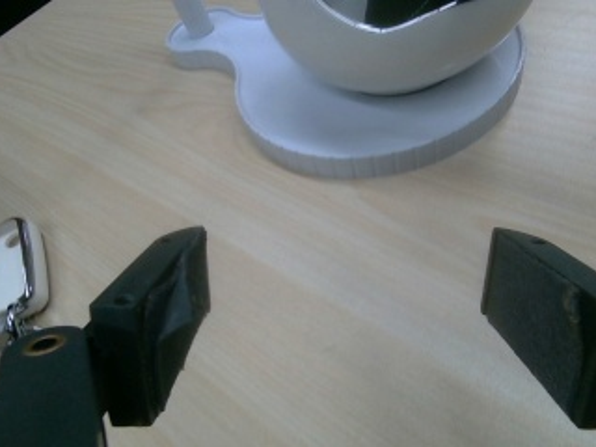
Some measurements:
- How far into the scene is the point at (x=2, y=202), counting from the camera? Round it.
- About 11in.
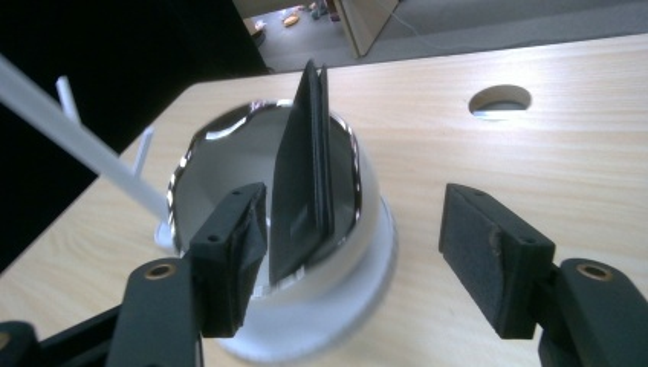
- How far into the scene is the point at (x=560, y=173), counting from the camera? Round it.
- About 9in.
